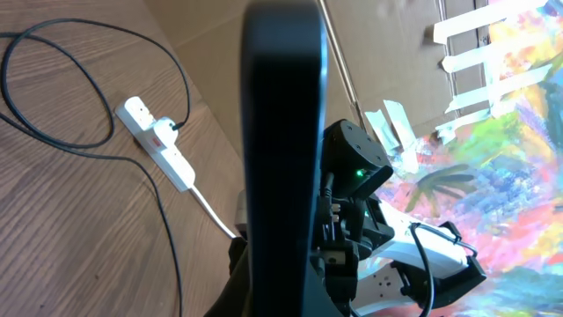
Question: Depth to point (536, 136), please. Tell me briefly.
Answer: Roughly 102.7 cm from the viewpoint.

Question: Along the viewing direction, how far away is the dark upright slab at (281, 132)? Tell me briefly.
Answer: 4.6 cm, roughly.

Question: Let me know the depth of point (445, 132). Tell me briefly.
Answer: 100.4 cm, roughly.

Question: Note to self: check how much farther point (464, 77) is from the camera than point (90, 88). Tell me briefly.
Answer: The gap is 44.0 cm.

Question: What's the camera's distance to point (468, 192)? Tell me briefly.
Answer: Estimated at 115.1 cm.

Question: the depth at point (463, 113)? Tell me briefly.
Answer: I'd estimate 96.9 cm.

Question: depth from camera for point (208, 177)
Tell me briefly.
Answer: The depth is 73.5 cm.

